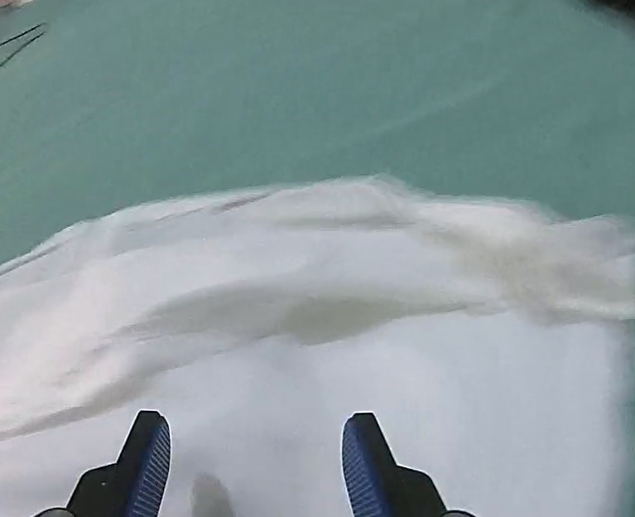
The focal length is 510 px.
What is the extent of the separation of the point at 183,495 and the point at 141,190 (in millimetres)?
215

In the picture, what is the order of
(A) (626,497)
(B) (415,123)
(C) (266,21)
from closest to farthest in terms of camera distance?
(A) (626,497), (B) (415,123), (C) (266,21)

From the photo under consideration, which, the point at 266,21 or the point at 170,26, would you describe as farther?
the point at 170,26

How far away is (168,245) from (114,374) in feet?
0.266

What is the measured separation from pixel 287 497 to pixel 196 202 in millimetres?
180

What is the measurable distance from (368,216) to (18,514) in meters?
0.203

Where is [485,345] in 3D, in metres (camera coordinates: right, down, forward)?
(0.064, 0.032, 0.185)

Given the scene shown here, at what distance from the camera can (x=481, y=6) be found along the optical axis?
38.0 centimetres

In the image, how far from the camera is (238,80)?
1.273ft

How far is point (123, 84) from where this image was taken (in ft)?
1.496

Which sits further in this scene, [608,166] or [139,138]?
[139,138]

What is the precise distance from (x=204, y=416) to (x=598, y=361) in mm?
152

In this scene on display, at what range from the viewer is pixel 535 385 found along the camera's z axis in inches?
6.77

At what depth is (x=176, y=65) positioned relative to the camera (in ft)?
1.462

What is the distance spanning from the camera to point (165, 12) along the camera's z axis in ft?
1.921

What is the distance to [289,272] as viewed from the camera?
218mm

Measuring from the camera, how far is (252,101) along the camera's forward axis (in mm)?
358

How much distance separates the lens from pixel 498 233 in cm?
20.8

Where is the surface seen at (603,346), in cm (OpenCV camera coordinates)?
(11.2, 3.1, 17.4)

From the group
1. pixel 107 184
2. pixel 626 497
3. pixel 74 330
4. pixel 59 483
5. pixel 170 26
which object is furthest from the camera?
pixel 170 26

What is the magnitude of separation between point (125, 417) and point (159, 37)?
470mm

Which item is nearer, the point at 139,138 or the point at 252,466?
the point at 252,466

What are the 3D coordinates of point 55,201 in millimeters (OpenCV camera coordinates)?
(-196, -46, 349)
